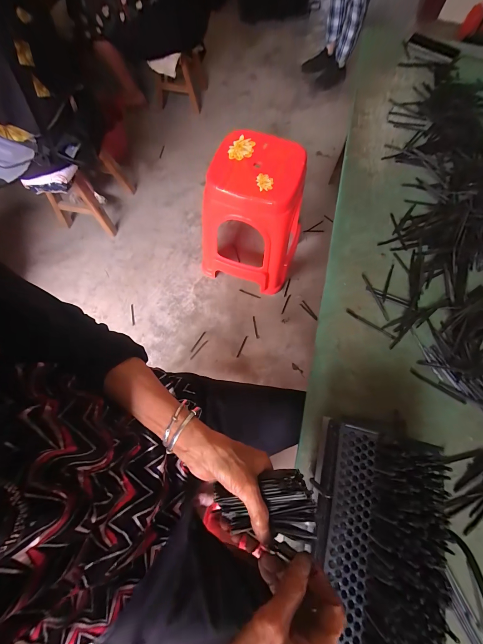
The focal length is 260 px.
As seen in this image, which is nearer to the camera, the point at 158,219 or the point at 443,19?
the point at 158,219

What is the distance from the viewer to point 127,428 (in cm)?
35.6

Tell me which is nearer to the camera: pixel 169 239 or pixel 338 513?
pixel 338 513

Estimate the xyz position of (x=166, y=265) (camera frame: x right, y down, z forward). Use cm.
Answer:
(-36.6, -27.7, 125.6)

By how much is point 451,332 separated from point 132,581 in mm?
653

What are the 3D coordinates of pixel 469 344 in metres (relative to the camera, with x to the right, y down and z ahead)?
(0.421, 0.041, 0.476)

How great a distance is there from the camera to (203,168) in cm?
140.9

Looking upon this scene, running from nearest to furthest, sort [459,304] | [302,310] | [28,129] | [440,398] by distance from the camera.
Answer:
[440,398], [459,304], [28,129], [302,310]

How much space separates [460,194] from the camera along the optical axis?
1.996 feet

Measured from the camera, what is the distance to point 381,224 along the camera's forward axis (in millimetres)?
579

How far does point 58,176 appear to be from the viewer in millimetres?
948

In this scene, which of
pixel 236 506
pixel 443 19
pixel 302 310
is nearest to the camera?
pixel 236 506

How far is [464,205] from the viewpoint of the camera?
592mm

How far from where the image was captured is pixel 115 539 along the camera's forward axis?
12.13 inches

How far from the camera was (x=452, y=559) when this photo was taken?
14.85 inches

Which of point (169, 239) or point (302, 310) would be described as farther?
point (169, 239)

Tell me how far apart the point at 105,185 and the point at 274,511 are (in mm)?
1581

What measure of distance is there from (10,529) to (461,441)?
585 millimetres

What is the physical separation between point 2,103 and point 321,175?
1.32 metres

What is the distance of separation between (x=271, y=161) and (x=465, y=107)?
52.7cm

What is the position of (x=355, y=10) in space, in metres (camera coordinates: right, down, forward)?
(0.521, -1.423, 1.179)

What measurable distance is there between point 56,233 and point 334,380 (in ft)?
5.16

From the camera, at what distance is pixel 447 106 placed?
693 millimetres
